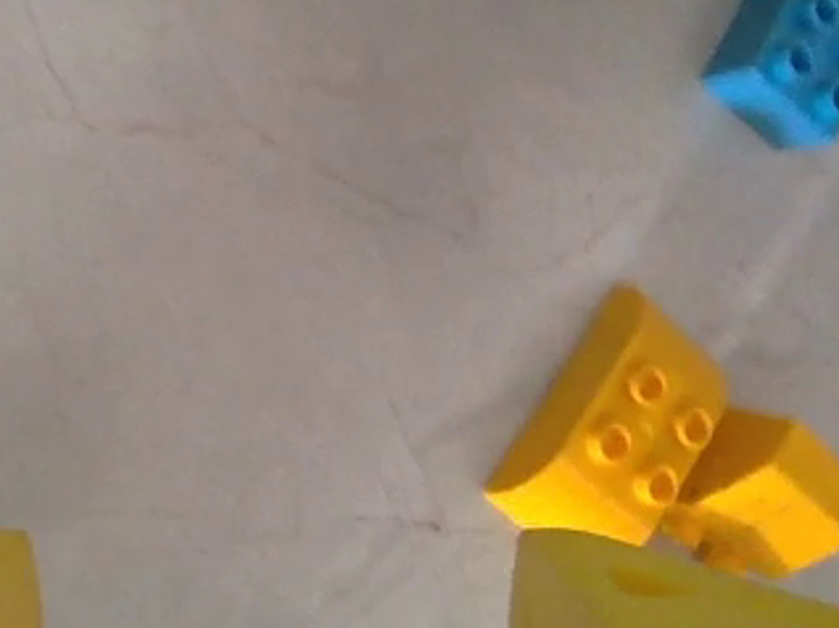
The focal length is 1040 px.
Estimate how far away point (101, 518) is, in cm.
21.4
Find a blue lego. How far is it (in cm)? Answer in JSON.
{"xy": [800, 48], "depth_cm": 25.5}
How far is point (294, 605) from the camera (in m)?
0.226
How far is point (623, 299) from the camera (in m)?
0.251
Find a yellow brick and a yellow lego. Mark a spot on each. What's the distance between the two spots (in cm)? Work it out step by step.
Yellow brick: pixel (771, 502), depth ≈ 23.7 cm
Yellow lego: pixel (618, 431), depth ≈ 23.1 cm
Difference across the image ≈ 4.2 cm
Depth difference = 23.7 − 23.1 = 0.6 cm
Straight-line distance = √(difference across the image² + depth difference²) = √(4.2² + 0.6²) = 4.2 cm
